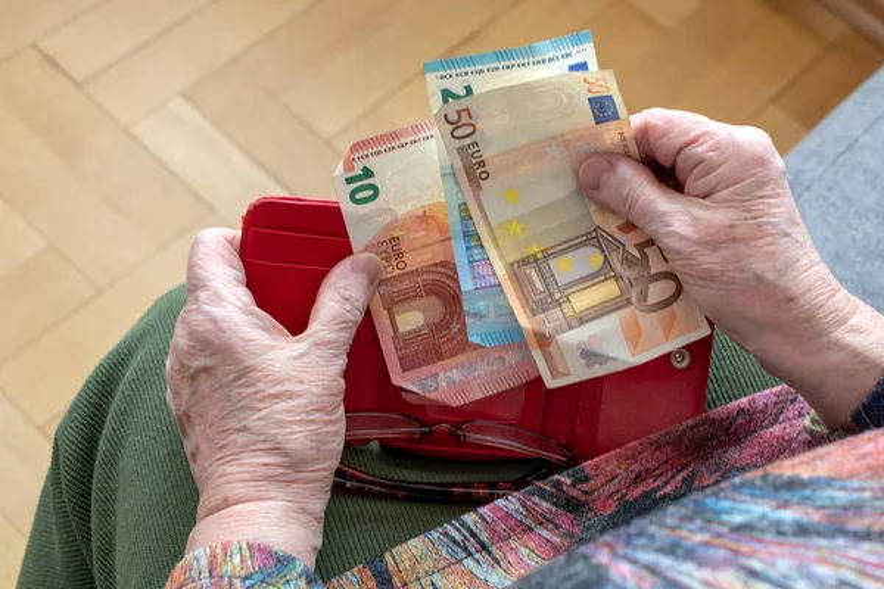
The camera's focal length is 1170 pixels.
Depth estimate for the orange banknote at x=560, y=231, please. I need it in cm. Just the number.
53.2
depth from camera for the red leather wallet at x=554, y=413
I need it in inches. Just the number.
21.0
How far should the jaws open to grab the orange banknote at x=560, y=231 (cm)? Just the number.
8.1
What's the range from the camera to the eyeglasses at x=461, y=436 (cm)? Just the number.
53.1
